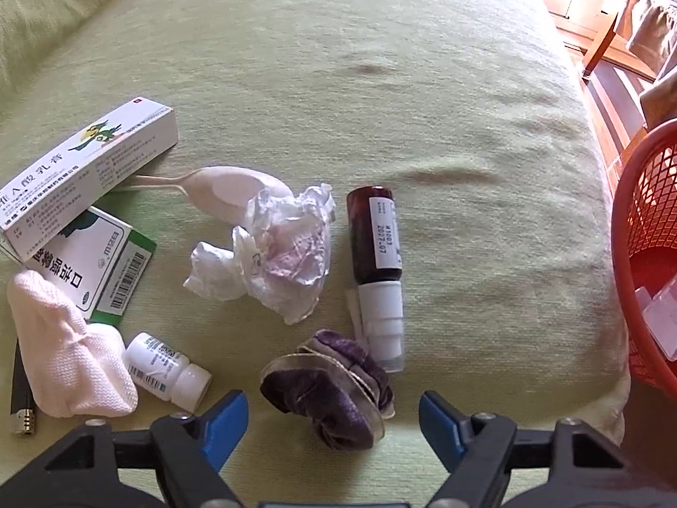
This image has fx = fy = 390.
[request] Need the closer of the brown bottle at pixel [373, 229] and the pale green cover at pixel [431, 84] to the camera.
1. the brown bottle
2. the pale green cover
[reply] 1.
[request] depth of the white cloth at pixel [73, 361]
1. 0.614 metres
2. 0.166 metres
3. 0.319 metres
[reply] 2.
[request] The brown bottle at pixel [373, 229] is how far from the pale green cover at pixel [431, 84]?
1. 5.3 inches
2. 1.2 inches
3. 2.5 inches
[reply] 1.
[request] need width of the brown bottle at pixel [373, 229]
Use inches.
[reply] 0.9 inches.
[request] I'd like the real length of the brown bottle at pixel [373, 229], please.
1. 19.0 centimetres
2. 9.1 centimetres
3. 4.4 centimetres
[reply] 2.
